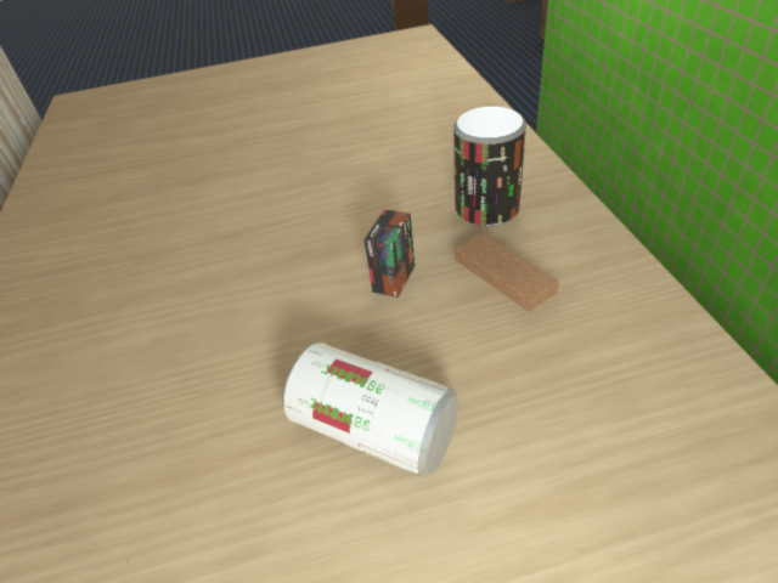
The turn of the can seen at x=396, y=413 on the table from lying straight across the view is 27 deg.
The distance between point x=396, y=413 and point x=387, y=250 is 18.1 cm.
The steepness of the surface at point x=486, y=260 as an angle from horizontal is 1 deg.
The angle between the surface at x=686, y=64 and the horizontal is 90 deg.
